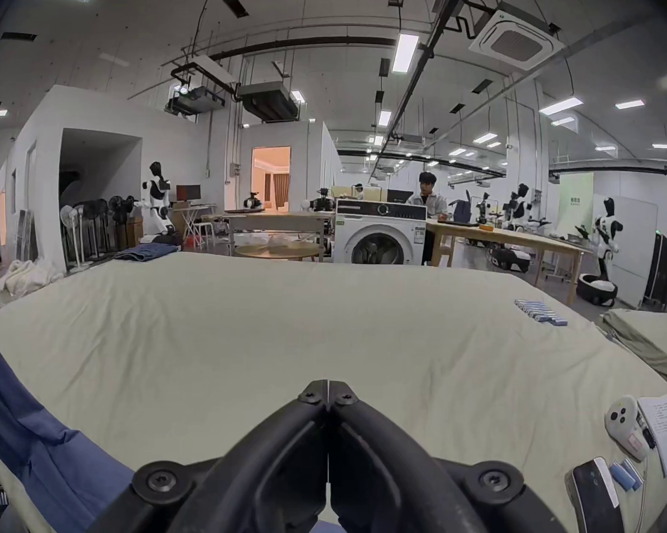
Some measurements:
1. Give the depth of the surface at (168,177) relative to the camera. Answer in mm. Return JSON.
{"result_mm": 4469}
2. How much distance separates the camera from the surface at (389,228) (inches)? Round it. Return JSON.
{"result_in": 60}
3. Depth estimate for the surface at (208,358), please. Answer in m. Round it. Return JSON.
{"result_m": 0.37}
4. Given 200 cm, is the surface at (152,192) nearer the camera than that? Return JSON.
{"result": false}
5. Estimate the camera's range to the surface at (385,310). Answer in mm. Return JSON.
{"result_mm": 596}
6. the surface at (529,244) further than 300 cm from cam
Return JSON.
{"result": false}
